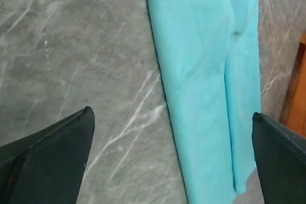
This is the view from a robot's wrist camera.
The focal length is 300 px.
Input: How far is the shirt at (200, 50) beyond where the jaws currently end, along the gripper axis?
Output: 152 mm.
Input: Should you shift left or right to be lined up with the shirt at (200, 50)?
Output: Right.
